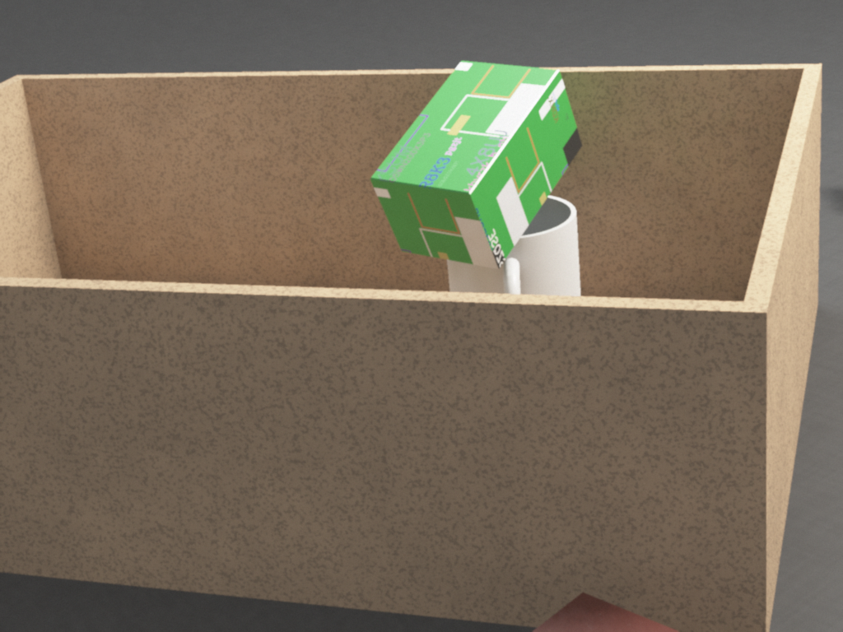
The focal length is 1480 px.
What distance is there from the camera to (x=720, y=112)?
98.0 cm

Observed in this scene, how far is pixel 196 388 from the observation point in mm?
713

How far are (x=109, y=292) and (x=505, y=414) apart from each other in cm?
19.9

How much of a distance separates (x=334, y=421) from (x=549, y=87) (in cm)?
31.4

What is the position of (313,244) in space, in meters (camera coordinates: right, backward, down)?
(-0.081, -1.112, -0.054)

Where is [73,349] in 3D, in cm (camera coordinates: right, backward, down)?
(-17.1, -72.5, 1.6)

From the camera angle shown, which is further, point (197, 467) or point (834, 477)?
point (834, 477)

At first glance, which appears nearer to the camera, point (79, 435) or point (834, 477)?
point (79, 435)

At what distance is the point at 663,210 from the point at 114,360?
0.446 m

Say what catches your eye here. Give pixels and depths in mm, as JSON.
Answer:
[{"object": "box", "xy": [478, 163], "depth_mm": 879}]

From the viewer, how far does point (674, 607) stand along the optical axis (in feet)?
2.243

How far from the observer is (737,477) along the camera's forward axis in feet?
2.122

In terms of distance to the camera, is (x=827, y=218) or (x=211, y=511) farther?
(x=827, y=218)

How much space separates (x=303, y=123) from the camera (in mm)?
1073

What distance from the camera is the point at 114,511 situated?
0.760 metres

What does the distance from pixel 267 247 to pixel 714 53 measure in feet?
2.492

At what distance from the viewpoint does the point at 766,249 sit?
2.213 feet

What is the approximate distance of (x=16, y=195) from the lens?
1127 millimetres
